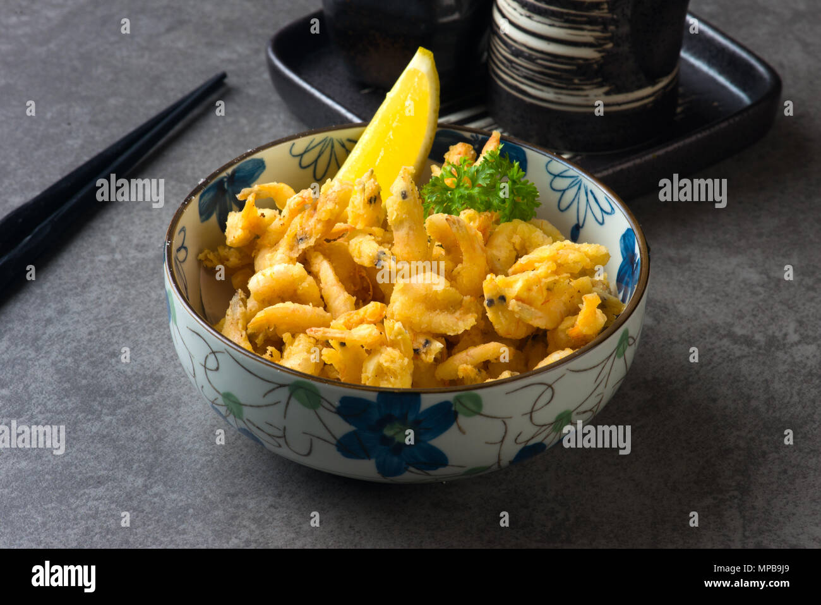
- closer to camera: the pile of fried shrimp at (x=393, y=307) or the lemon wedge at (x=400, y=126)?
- Should be the pile of fried shrimp.
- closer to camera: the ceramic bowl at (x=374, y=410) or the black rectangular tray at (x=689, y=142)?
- Should be the ceramic bowl.
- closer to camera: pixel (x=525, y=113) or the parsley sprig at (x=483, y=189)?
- Should be the parsley sprig at (x=483, y=189).
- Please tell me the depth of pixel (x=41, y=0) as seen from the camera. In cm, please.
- I'd estimate 63.7 cm.
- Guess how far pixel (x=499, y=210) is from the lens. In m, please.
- Looks like 0.396 m.
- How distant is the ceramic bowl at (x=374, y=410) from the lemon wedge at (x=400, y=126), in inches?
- It comes to 4.3 in.
